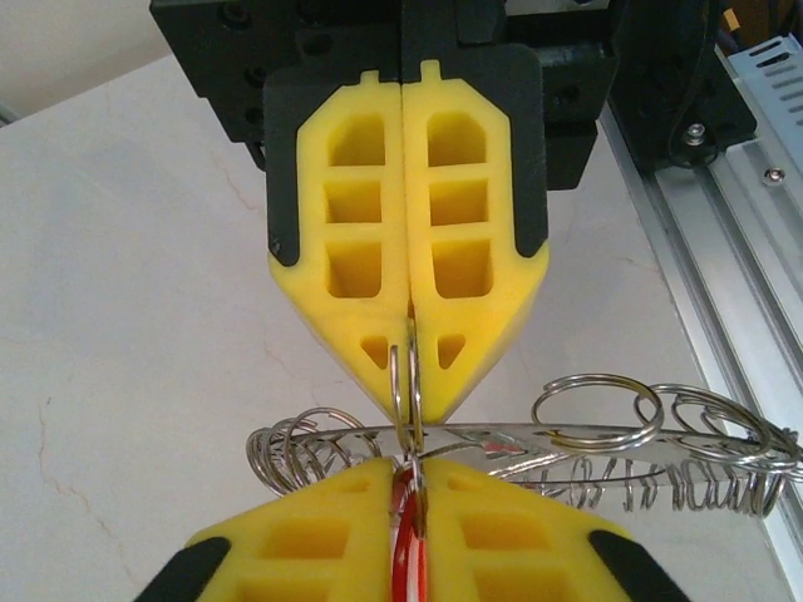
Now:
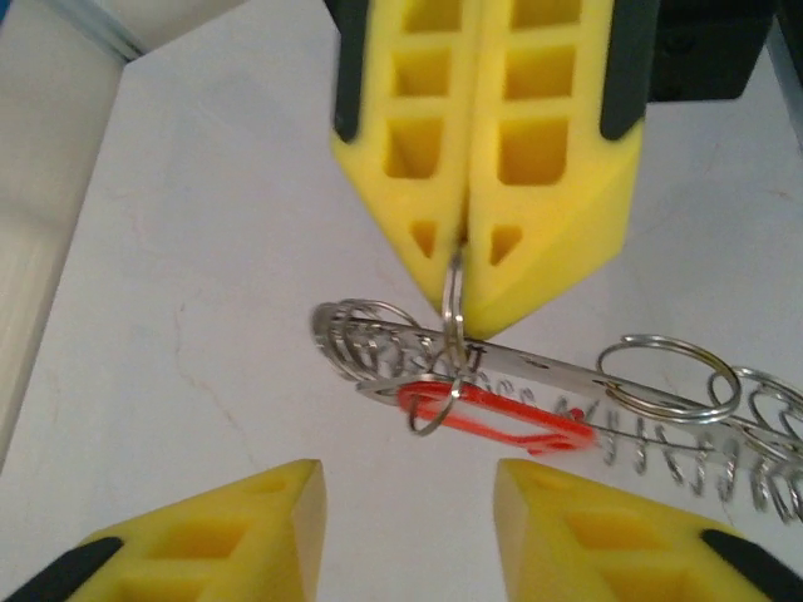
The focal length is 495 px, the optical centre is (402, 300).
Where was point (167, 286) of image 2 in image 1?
[31, 376]
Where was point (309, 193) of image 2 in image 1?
[193, 270]
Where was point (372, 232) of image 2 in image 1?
[259, 309]
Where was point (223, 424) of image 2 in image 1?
[95, 533]
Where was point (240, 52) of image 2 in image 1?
[120, 123]
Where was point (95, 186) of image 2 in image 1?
out of view
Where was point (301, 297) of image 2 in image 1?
[185, 381]
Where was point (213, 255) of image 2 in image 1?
[87, 338]
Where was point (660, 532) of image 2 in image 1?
on the gripper
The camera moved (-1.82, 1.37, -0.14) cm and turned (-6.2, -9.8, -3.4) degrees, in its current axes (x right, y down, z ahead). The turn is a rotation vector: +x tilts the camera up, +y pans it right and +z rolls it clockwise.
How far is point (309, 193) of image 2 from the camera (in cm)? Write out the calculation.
Same point in image 1: (193, 270)
Lens distortion: small
Corrected for the turn = (193, 270) rotated by (6.2, 9.8, 3.4) degrees = (288, 209)
Parallax in x = 288 - 309 = -21 px
Pixels from centre = 288 - 402 = -114 px
Depth = (focal length * move right - pixels from centre * move ahead) / parallax = (495 * (-1.82) - (-114) * (-0.14)) / (-21) = (-900.9 - 15.96) / (-21) = -916.86 / (-21) = 43.7 cm
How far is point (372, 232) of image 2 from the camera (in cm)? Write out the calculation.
Same point in image 1: (259, 309)
Lens distortion: small
Corrected for the turn = (259, 309) rotated by (6.2, 9.8, 3.4) degrees = (348, 250)
Parallax in x = 348 - 372 = -24 px
Pixels from centre = 348 - 402 = -54 px
Depth = (focal length * move right - pixels from centre * move ahead) / parallax = (495 * (-1.82) - (-54) * (-0.14)) / (-24) = (-900.9 - 7.56) / (-24) = -908.46 / (-24) = 37.9 cm
